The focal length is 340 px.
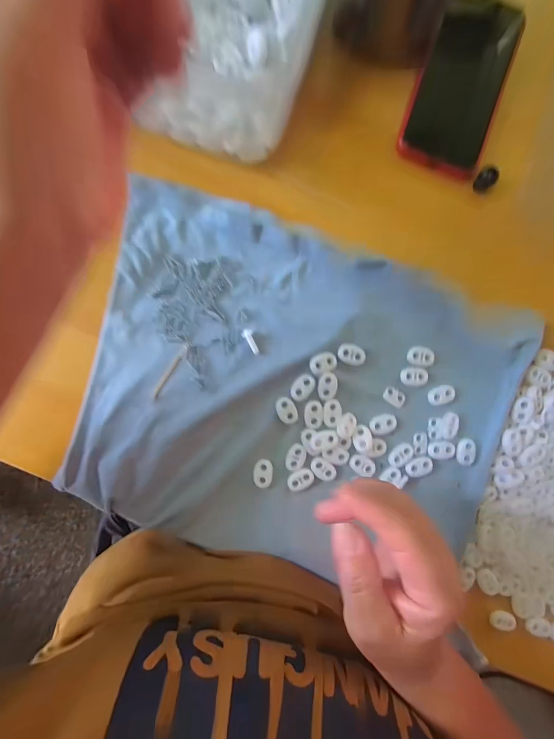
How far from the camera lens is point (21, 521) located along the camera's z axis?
2.647 ft

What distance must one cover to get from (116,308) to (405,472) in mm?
265

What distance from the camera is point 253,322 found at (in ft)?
0.89

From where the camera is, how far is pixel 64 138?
0.410 ft

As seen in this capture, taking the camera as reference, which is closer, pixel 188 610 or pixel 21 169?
pixel 21 169

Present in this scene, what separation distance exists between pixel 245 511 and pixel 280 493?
0.105 feet

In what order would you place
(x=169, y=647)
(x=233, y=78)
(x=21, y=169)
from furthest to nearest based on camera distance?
(x=233, y=78) → (x=169, y=647) → (x=21, y=169)

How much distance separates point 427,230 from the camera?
0.28 m

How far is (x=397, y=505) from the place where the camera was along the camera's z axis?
175 mm

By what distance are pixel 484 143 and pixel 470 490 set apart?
28.4 centimetres

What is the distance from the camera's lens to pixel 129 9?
13.7cm

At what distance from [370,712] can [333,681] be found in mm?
25

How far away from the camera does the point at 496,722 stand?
0.22 meters

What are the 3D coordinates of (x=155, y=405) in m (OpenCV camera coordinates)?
(-0.095, 0.030, 0.268)

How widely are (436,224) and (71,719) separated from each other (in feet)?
1.24

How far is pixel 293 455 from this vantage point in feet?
0.87

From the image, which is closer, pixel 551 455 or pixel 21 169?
pixel 21 169

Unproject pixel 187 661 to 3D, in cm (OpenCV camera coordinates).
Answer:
(-4.8, 15.9, 17.4)

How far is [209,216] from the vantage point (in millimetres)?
270

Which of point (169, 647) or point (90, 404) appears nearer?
point (169, 647)

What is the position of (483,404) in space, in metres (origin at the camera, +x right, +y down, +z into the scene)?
(0.173, 0.030, 0.270)

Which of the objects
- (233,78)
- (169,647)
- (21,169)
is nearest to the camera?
(21,169)

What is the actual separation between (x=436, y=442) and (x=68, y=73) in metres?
0.30
